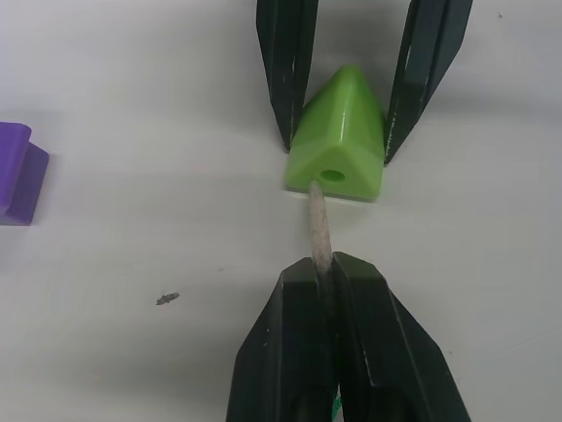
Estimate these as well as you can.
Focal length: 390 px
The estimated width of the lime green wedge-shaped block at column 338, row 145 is 2.7 cm.
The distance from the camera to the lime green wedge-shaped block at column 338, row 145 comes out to 10.7 cm.
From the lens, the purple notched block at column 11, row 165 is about 11.8 cm away.
